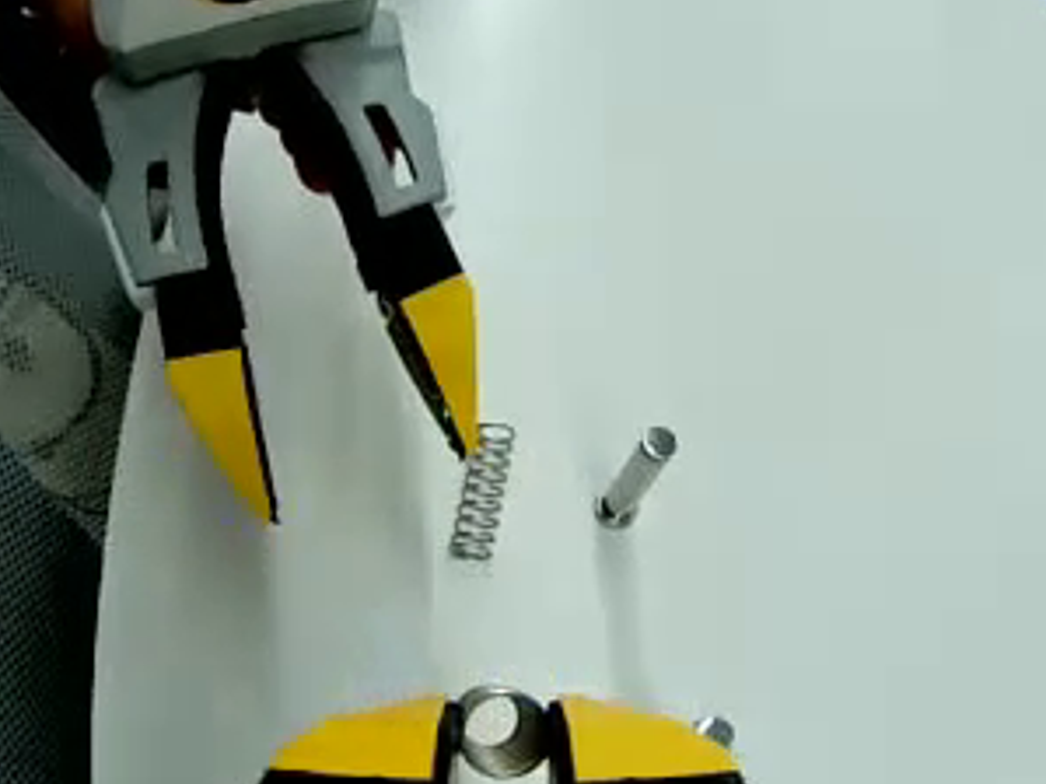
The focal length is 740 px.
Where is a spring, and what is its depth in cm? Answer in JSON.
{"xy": [498, 442], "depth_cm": 27.8}
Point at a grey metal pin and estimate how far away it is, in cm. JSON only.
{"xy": [620, 502], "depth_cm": 25.6}
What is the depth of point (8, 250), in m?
0.246
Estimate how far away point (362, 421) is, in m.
0.281
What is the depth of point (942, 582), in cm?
26.6
